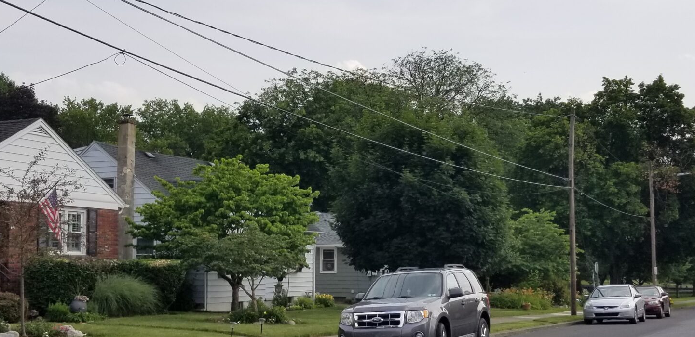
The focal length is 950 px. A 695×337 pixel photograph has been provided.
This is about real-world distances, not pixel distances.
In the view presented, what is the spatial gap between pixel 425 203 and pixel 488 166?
329cm

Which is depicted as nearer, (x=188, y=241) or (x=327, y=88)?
(x=188, y=241)

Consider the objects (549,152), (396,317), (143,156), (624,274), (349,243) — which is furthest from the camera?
(624,274)

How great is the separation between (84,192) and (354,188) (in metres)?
12.5

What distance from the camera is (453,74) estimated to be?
68102mm

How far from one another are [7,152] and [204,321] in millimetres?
7003

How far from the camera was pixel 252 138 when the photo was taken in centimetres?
5958

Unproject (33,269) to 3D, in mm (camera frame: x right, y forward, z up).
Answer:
(-7594, 22744, -2448)

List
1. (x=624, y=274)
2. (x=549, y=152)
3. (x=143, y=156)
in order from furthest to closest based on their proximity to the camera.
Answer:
(x=624, y=274), (x=549, y=152), (x=143, y=156)

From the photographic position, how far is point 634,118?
5883cm

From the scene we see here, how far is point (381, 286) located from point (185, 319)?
8.00 metres

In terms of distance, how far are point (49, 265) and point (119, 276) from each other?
210 cm

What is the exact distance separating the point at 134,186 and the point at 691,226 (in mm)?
36407

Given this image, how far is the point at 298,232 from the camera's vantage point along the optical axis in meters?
28.0

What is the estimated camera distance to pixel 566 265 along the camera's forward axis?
157ft

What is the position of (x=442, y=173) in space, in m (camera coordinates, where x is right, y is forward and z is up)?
(3.40, 34.49, -0.19)

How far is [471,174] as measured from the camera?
34767 millimetres

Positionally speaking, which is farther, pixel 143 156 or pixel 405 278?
pixel 143 156

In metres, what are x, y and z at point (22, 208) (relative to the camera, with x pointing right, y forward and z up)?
(-5.86, 17.02, -0.72)

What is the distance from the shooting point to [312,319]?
26.1 m

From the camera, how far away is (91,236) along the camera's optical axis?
89.4ft

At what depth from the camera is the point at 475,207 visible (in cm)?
3444

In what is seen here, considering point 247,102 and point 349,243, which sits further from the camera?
point 247,102
